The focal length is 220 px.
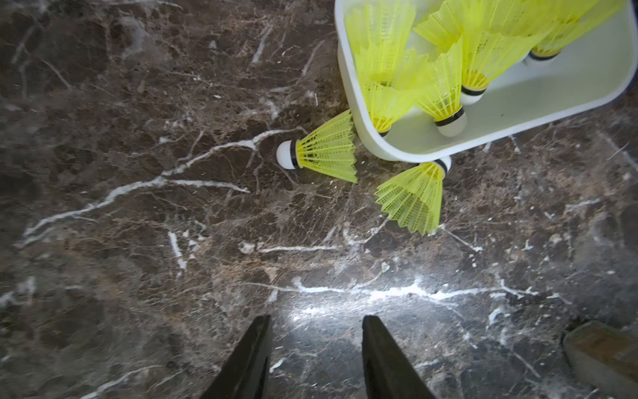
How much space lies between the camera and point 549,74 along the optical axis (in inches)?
9.70

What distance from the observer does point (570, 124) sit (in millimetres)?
253

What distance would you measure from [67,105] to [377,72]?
1.012ft

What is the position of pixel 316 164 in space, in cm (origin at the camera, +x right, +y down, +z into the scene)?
(0.0, -3.0, 20.6)

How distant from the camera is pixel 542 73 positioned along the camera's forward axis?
0.248 metres

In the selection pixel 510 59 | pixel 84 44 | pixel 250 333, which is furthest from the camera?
pixel 84 44

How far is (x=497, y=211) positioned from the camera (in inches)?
9.85

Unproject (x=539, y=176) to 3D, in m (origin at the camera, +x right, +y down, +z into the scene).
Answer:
(0.253, -0.025, 0.252)

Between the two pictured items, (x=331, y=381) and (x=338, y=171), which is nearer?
(x=338, y=171)

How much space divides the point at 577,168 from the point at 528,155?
6.1cm

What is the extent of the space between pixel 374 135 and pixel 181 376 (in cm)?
29.8

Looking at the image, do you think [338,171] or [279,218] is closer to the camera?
[338,171]

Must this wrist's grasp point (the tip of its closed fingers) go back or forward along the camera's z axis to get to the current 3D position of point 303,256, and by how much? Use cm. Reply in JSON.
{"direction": "forward", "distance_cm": 14.4}

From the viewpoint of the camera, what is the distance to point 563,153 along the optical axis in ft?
0.831

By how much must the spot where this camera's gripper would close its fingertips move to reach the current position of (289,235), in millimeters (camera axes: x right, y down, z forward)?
(-28, -15, 143)

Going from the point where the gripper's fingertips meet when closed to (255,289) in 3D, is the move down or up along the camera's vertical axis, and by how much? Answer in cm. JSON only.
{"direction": "down", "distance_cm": 4.0}

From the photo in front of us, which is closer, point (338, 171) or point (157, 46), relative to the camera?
point (338, 171)

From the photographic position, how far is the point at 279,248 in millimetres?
238

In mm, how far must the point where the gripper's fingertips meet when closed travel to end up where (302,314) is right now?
160

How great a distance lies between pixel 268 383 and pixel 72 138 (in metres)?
0.314

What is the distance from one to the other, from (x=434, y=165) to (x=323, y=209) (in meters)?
0.119

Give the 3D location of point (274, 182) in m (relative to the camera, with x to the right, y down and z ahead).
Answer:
(-0.044, -0.017, 0.237)

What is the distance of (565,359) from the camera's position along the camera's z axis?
0.257 m

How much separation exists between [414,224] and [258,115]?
191 millimetres

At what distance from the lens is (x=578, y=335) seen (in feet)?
0.808

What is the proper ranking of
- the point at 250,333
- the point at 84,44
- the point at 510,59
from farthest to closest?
the point at 84,44, the point at 510,59, the point at 250,333

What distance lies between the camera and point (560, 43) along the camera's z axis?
205mm
